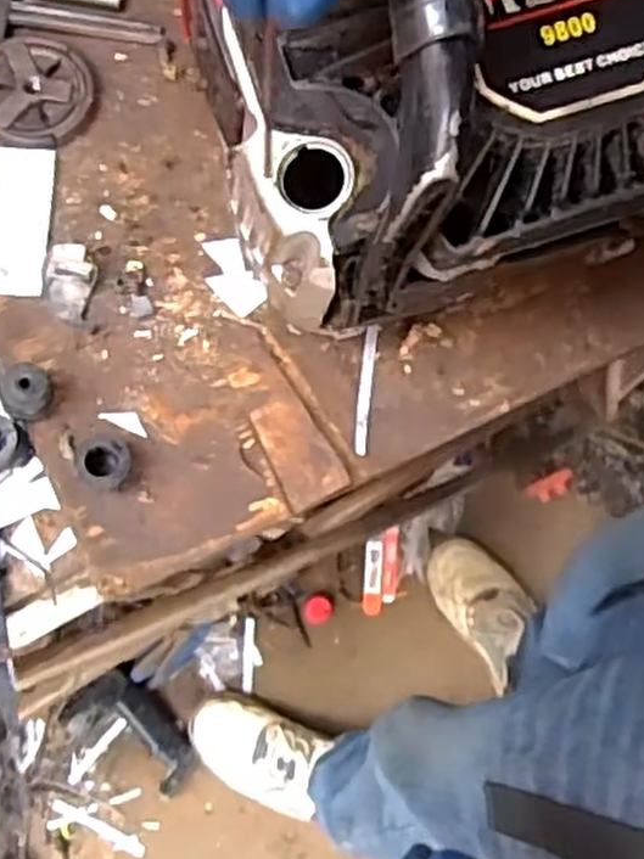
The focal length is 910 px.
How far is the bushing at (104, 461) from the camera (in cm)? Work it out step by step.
Edges: (74, 461), (134, 461)
Real span ~ 2.8 cm
Apparent span = 134 - 74 = 60 px
Depth = focal length * real span / apparent span = 910 * 2.8 / 60 = 42.5 cm
